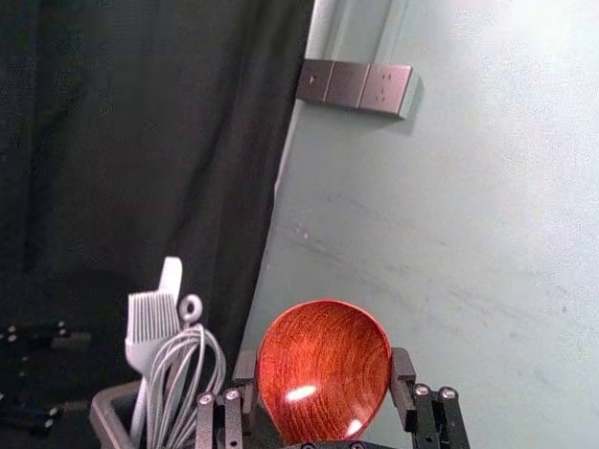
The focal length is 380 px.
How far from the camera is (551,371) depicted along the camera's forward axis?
0.576 metres

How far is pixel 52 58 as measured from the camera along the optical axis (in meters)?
0.613

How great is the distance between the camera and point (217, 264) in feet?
3.053

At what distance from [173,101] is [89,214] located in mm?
279

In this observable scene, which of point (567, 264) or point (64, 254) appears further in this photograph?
point (64, 254)

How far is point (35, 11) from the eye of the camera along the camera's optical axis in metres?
0.579

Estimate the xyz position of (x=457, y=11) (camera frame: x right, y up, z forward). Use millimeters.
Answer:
(275, 371, 653)

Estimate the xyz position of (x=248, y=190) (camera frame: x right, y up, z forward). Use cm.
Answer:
(-12.0, 8.2, 89.3)

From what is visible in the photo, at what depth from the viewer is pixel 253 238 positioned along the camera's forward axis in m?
0.930

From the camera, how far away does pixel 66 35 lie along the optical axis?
2.013 feet

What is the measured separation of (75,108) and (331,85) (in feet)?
1.607

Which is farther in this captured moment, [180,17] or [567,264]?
[180,17]

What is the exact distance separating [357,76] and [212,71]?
296 millimetres

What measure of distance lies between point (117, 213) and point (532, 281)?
30.23 inches

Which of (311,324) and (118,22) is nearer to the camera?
(311,324)

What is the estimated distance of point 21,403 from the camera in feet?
1.047

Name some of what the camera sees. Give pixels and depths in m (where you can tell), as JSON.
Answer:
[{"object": "wooden spoon", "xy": [324, 372], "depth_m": 0.164}, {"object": "whisk", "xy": [205, 346]}]

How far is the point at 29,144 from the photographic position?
63.2 cm
